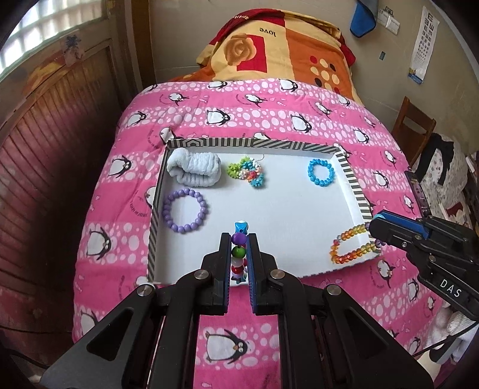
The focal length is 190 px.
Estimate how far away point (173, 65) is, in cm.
59.9
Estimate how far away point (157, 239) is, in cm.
22.0
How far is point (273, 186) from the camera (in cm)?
30.1
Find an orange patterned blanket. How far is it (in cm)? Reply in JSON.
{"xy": [284, 51], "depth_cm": 43.6}
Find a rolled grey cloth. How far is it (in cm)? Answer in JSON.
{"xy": [195, 171], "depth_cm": 25.9}
